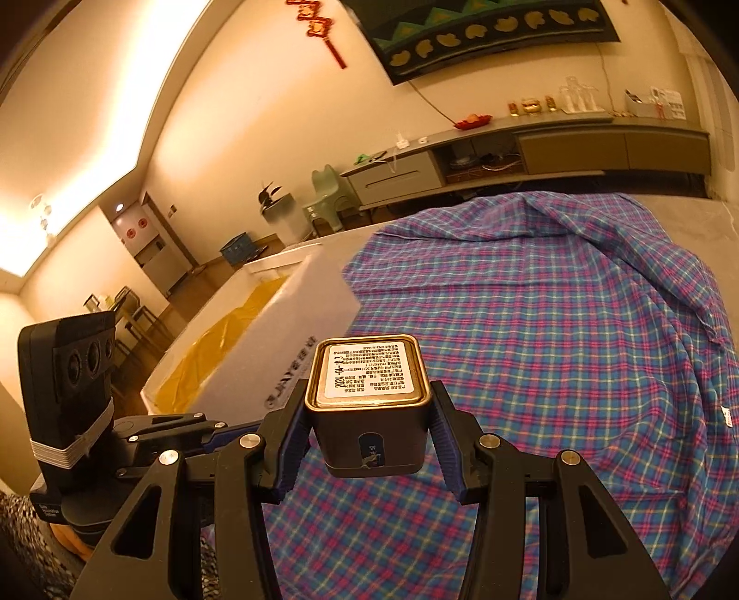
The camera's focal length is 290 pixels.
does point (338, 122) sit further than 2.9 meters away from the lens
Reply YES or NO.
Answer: NO
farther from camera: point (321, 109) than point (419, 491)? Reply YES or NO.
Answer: YES
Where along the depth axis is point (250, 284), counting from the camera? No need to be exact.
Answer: ~0.5 meters
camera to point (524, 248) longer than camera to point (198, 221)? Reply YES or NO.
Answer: NO
